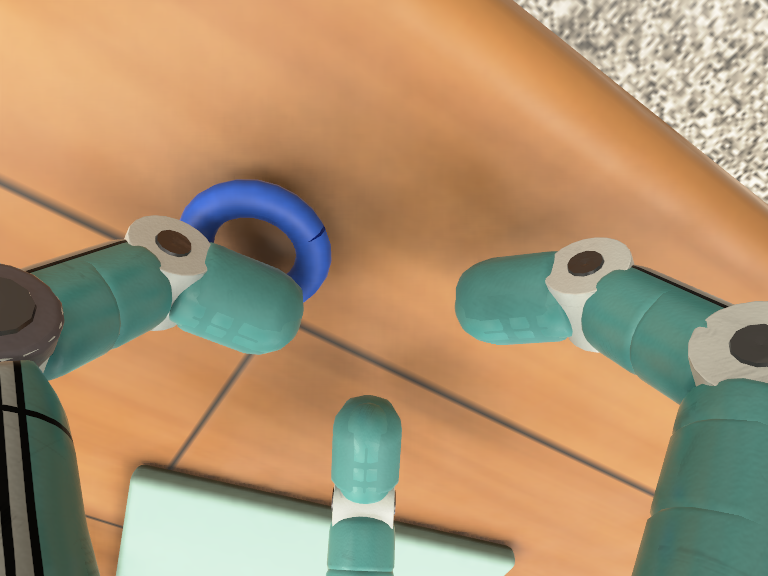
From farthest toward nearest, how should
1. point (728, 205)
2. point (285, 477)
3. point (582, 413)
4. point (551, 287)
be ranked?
point (285, 477)
point (582, 413)
point (728, 205)
point (551, 287)

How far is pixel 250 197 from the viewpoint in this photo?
0.315ft

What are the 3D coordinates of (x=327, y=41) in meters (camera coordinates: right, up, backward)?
(-0.010, 0.042, -0.092)

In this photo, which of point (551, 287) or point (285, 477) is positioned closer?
point (551, 287)

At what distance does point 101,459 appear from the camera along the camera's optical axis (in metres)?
0.17

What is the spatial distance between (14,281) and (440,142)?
0.235 feet

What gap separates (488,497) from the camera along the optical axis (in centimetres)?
17.4

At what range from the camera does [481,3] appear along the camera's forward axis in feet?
0.30

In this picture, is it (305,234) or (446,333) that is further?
(446,333)

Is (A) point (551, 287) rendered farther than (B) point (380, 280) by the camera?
No

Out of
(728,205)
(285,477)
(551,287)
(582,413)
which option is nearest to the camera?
(551,287)

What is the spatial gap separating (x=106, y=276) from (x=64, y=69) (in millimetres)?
47

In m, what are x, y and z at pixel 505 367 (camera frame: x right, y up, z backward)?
(0.031, -0.020, -0.138)

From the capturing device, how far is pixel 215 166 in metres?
0.11

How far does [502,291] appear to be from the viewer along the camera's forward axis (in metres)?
0.09

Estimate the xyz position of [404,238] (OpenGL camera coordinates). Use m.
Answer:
(0.004, 0.011, -0.116)

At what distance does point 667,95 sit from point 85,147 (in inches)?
37.40

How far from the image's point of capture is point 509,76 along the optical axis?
9.6cm

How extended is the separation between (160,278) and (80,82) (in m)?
0.04

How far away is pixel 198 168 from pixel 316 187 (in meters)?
0.02

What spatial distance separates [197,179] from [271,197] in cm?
2.2

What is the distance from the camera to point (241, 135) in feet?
0.34

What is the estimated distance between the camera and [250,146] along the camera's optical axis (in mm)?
104
